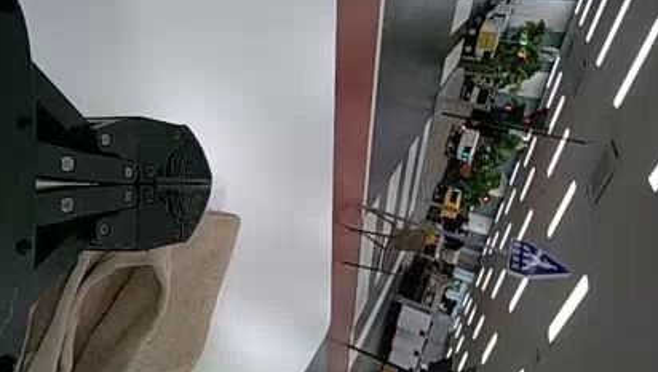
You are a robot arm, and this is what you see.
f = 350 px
The depth at point [612, 305] is 3.85 m.
Of point [216, 214] and point [400, 120], the one sitting further away is point [400, 120].
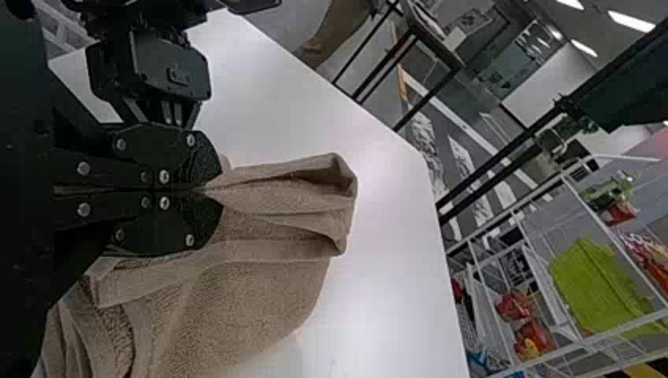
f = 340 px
The depth at point [618, 103] is 1.65 m.
Of point [457, 222] and point [604, 277], the one sitting further away is point [457, 222].
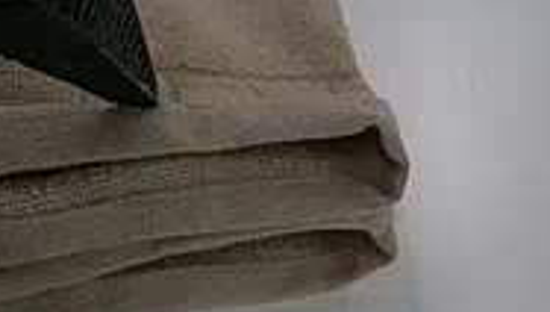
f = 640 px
The depth at point [327, 78] is 0.25 m.
Of point [445, 204] and point [342, 189], the one sitting further away is point [445, 204].
